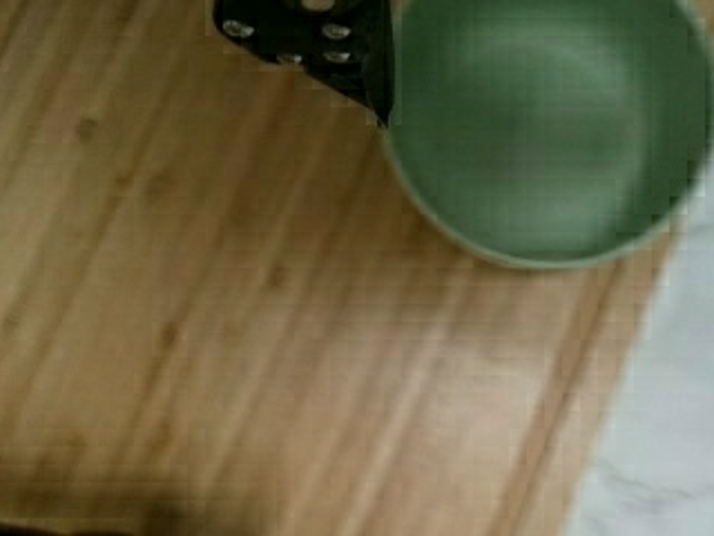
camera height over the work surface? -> about 29.2 cm
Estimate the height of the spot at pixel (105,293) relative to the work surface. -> about 1.5 cm
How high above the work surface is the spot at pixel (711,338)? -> about 0.0 cm
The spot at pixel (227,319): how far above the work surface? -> about 1.5 cm
